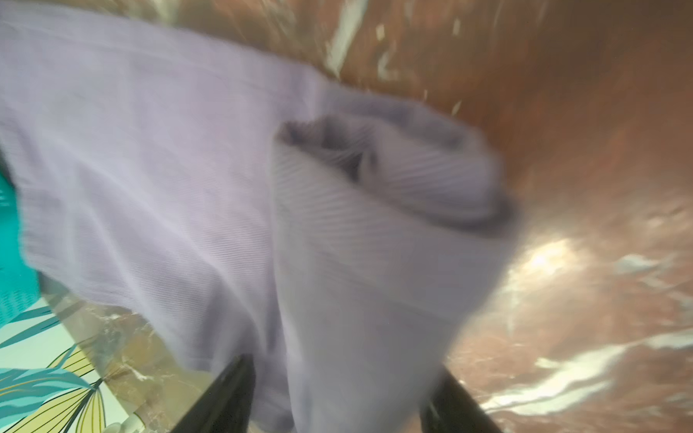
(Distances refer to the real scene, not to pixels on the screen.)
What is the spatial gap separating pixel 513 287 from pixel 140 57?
8.77 inches

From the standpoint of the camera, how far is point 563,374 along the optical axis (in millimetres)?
125

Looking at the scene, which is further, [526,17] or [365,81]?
[365,81]

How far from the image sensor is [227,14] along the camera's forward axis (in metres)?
0.131

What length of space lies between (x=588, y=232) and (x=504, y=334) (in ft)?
0.186

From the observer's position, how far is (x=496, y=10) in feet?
0.307

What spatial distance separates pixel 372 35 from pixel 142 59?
130mm

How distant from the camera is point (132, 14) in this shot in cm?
14.5

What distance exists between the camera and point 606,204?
0.325ft

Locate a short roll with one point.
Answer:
(389,183)

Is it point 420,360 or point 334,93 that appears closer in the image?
point 420,360

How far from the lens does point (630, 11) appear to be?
0.270 ft

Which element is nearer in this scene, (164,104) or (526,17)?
(526,17)

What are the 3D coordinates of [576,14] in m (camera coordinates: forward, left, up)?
(0.087, -0.072, 0.060)

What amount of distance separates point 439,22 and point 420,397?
127mm

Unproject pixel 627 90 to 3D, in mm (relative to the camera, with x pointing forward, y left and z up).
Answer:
(88, -89, 37)

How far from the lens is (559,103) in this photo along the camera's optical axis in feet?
0.312

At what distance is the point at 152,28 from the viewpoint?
5.52 inches
